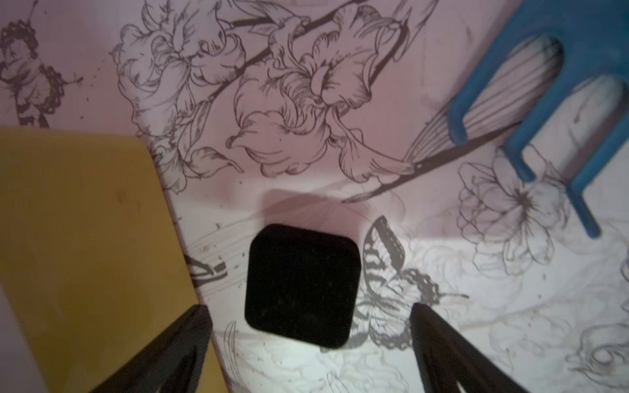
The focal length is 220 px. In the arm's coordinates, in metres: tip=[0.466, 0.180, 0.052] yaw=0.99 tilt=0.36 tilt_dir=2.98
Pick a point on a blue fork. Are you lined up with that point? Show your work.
Blue fork: at (544, 102)
Spot straight below the gripper: (315, 296)
Offset right in the image ≈ 0.101 m
Offset up in the image ≈ 0.088 m
Image right, in the arm's axes = (cos(yaw), sin(yaw)) = (cos(0.99), sin(0.99)) = (0.549, 0.836)
Image up, in the arm's axes = (-sin(yaw), cos(yaw)) = (-0.836, 0.549)
Move = offset right × image right + offset up × image up = 0.101 × (0.549, 0.836) + 0.088 × (-0.836, 0.549) = (-0.018, 0.133) m
Goal = tip + move = (0.466, 0.180) + (-0.018, 0.133) = (0.448, 0.313) m
Length of the move = √((-0.018)² + 0.133²) = 0.134 m
Lined up (within 0.02 m)? 0.134 ≥ 0.02, so no
